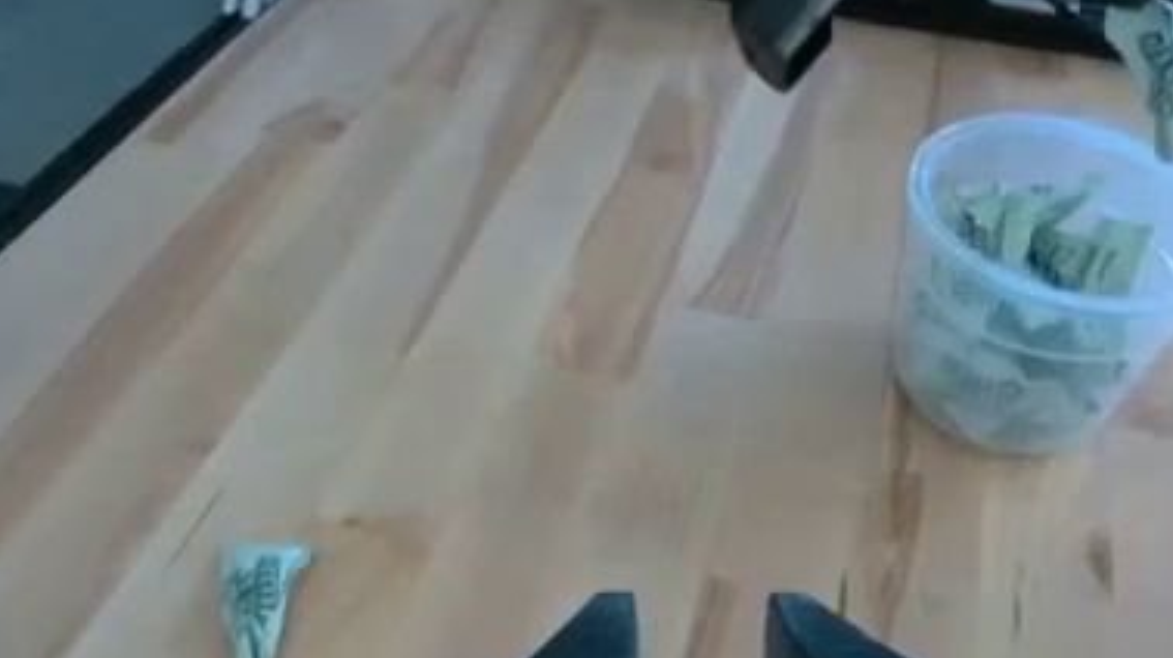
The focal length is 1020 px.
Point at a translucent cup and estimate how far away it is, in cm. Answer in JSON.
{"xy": [1022, 355], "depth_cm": 30.8}
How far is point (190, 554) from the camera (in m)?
0.32
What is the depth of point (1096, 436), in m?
0.37
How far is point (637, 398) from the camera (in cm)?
37.7
